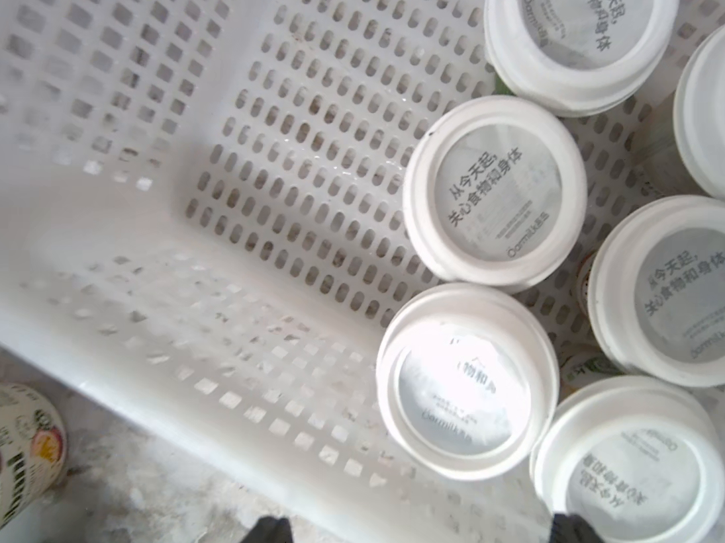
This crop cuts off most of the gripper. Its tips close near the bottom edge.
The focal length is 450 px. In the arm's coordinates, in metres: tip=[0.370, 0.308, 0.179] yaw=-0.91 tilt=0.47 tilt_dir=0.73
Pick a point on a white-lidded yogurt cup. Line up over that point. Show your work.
White-lidded yogurt cup: pixel (465, 371)
Where the gripper would land: (432, 425)
Error right in the picture: about 0.012 m
Error up in the picture: about 0.021 m
Picture right, in the arm's axes = (cos(yaw), sin(yaw)) = (cos(-0.91), sin(-0.91)) = (0.614, -0.790)
Picture up, in the arm's axes = (-sin(yaw), cos(yaw)) = (0.790, 0.614)
Move = error right * picture right + error up * picture up = 0.012 * (0.614, -0.790) + 0.021 * (0.790, 0.614) = (0.024, 0.003) m
Goal = tip + move = (0.370, 0.308) + (0.024, 0.003) = (0.394, 0.311) m
Length of the move = sqrt(0.024^2 + 0.003^2) = 0.024 m
Lined up to begin with (within 0.02 m)? 0.024 >= 0.02, so no
